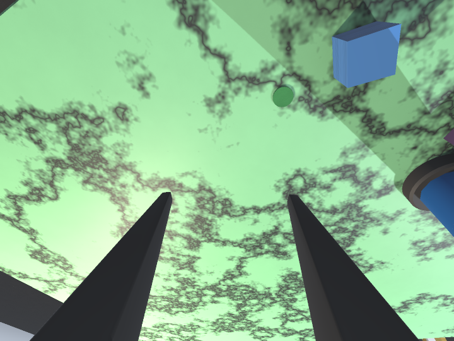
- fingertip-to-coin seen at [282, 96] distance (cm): 16.4
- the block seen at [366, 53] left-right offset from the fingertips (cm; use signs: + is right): 11.4
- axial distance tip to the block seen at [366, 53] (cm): 11.5
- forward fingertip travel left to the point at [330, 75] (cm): 15.4
